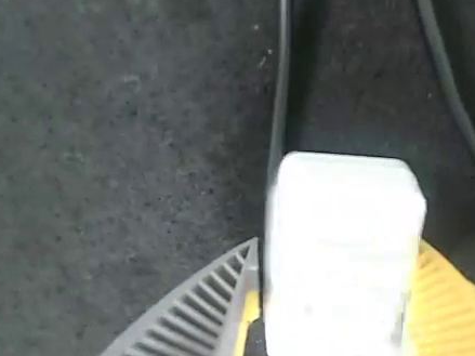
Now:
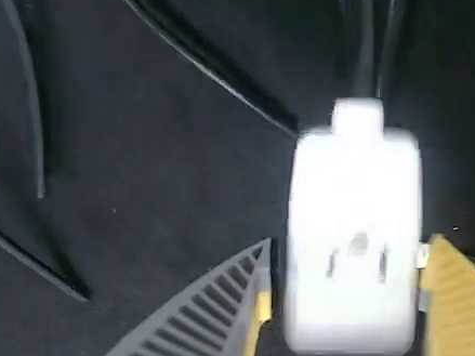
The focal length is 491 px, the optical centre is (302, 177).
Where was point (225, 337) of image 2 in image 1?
on the gripper
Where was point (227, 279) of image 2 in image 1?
on the gripper
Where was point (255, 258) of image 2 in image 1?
on the gripper
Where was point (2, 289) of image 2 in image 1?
out of view
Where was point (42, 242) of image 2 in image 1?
out of view
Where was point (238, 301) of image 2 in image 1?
on the gripper
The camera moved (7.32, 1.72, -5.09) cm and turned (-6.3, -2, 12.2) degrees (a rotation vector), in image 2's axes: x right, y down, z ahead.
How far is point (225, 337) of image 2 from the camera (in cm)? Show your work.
Same point in image 1: it moves with the camera, so can't triangulate
Depth by eye ≈ 9.3 cm
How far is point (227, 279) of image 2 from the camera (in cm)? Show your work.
Same point in image 1: it moves with the camera, so can't triangulate
Depth by eye ≈ 10.9 cm
